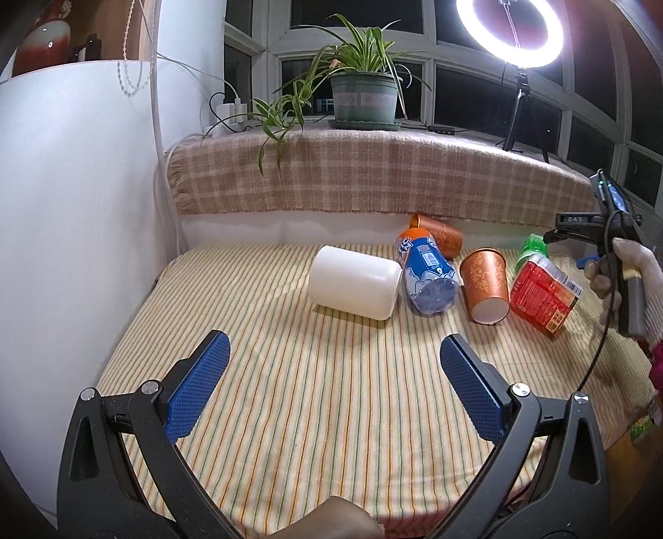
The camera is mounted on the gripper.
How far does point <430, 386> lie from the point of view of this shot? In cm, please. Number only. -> 21.9
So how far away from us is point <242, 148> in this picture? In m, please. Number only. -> 0.370
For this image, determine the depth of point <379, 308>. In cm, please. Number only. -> 26.9
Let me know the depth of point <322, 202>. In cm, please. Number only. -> 41.6
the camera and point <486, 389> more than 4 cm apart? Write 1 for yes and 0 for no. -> 1
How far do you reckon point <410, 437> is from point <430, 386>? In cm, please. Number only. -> 5.9
